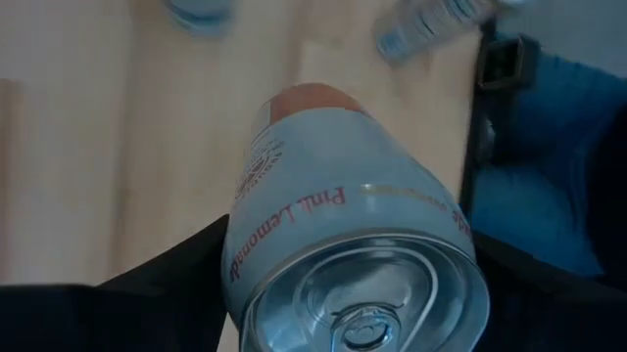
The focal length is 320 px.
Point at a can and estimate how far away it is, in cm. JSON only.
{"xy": [354, 278], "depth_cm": 6.9}
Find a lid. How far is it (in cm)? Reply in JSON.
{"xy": [377, 293], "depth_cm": 7.1}
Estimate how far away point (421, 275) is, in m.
0.07
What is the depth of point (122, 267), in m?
0.26
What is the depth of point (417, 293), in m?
0.07
